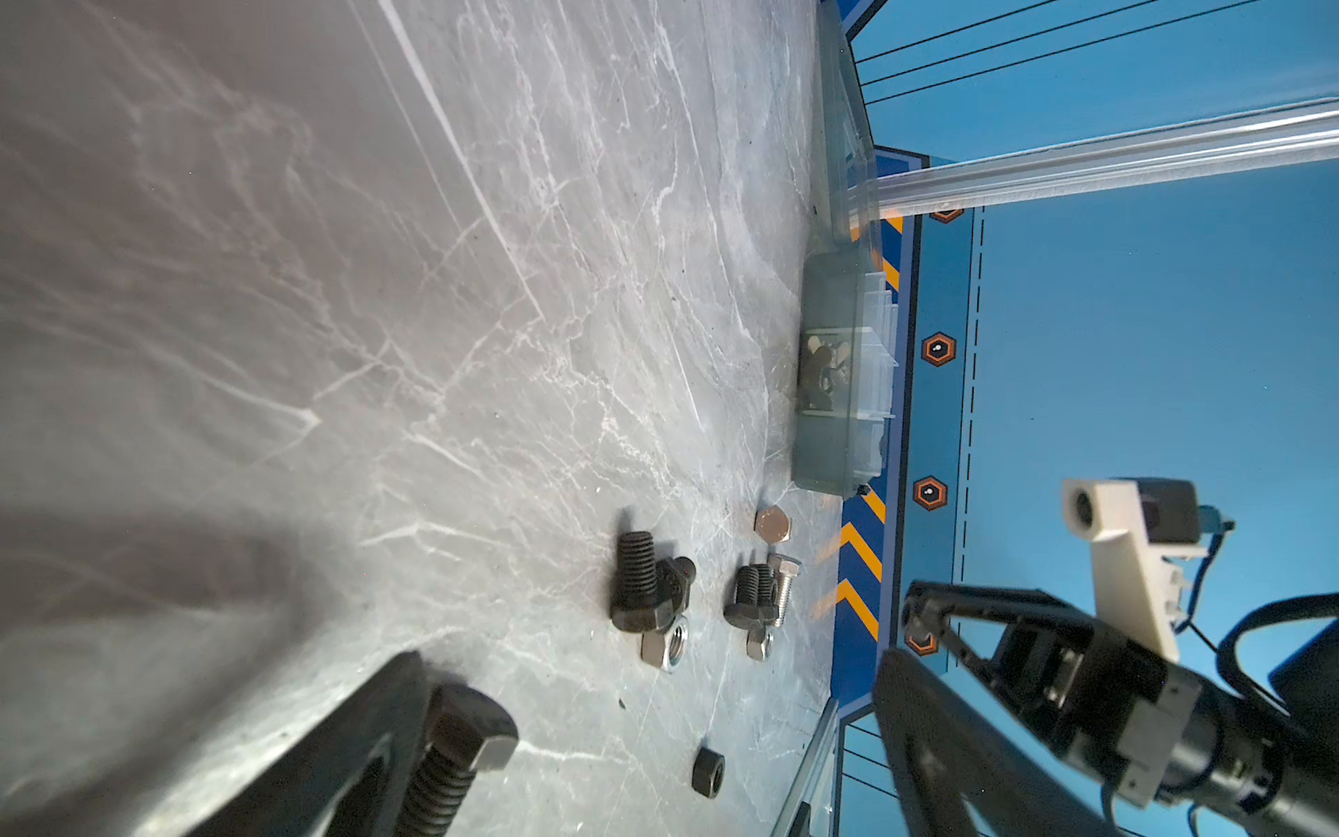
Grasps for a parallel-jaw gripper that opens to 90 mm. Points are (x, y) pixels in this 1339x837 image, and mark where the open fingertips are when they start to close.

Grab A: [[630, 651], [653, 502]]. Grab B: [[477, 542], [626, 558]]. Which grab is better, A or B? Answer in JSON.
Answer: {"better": "A", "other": "finger_hits_object"}

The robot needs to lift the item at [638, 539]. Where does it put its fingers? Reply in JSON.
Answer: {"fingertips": [[575, 631], [686, 544]]}

